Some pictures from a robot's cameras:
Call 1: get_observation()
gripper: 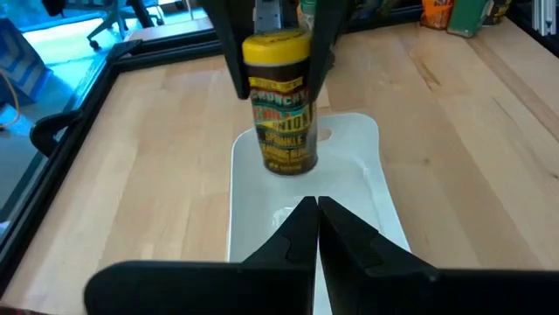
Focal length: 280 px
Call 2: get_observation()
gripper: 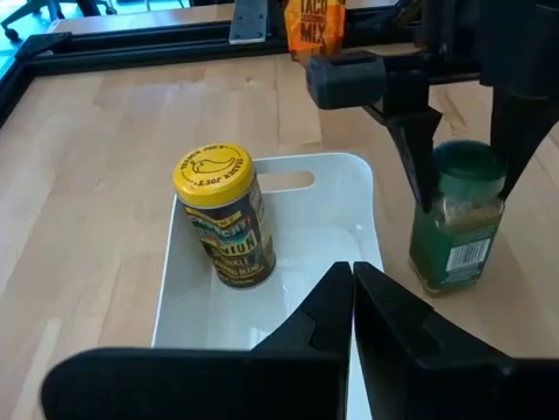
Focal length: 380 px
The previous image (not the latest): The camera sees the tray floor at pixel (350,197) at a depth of 305 millimetres.
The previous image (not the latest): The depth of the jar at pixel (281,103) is 190 millimetres.
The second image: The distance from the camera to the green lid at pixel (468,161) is 212 millimetres.
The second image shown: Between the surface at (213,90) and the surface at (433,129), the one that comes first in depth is the surface at (433,129).
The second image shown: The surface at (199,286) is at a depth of 282 millimetres.
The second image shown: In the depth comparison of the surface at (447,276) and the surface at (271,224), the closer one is the surface at (447,276).
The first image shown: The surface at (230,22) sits 181 millimetres from the camera.
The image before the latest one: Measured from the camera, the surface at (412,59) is 441 millimetres away.
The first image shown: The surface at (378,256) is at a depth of 61 millimetres.
